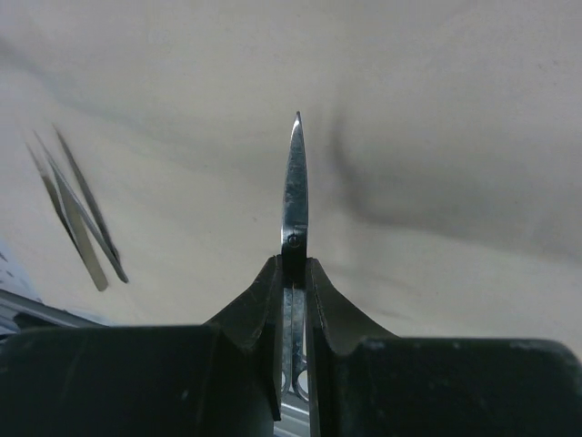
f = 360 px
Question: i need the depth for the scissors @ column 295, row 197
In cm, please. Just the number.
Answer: 13.2

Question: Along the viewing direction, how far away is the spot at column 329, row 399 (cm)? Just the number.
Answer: 5.5

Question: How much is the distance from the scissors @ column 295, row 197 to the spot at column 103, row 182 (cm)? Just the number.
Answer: 16.2

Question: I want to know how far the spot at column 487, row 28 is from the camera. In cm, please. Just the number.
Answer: 11.4

